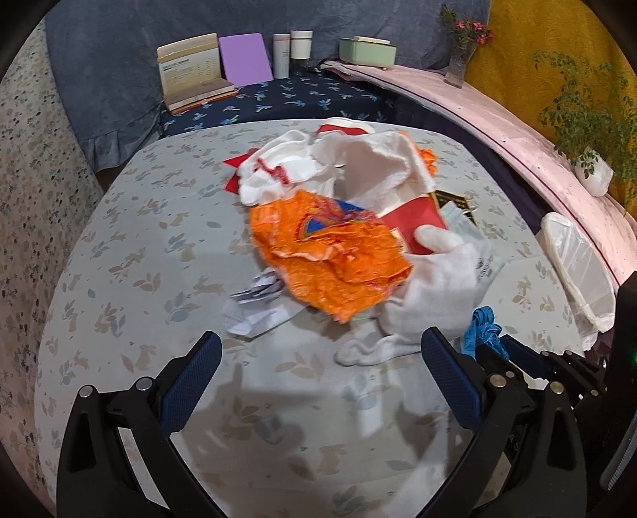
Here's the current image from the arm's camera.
How far is the white sock at (434, 287) from me, looking through this camera in inches? Answer: From the lens, the white sock at (434, 287) is about 6 inches away.
What's the distance from my viewpoint to the white towel at (358, 163) in inches? Answer: Seen from the camera, the white towel at (358, 163) lies at a depth of 8 inches.
What depth does the camera see the crumpled orange wrapper at (330, 251) at in inches? Answer: From where the picture was taken, the crumpled orange wrapper at (330, 251) is about 6 inches away.
Not the pixel distance, the real one: how far is the white towel at (358, 163) from the red carton at (417, 223) in inches? Answer: Going straight from the white towel at (358, 163) to the red carton at (417, 223) covers 3 inches.
how far is it the crumpled orange wrapper at (330, 251) to the leaf-print table at (138, 246)
(Unit: inches) Answer: The distance of the crumpled orange wrapper at (330, 251) from the leaf-print table at (138, 246) is about 9 inches.
Tell me which of the red carton at (417, 223) and the purple card at (245, 58) is more distant from the lens. Answer: Of the red carton at (417, 223) and the purple card at (245, 58), the more remote from the camera is the purple card.
